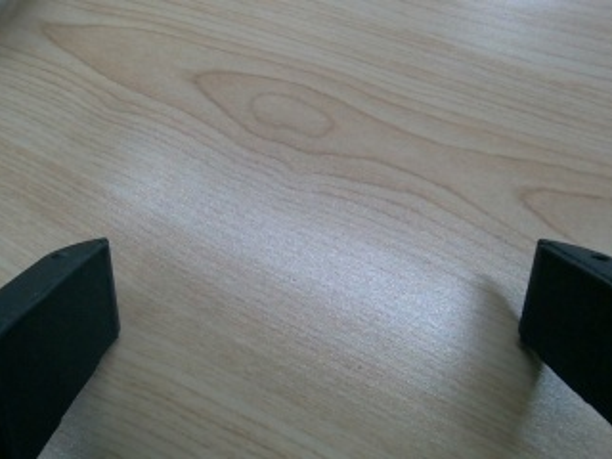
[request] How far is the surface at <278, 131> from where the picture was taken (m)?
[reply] 0.118 m
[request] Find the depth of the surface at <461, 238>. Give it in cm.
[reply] 10.7 cm
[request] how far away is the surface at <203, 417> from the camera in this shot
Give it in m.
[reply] 0.087 m
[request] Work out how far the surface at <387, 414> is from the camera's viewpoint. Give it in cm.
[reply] 9.0 cm
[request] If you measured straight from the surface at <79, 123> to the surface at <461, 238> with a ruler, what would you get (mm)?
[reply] 110 mm
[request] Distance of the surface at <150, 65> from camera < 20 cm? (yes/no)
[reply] yes
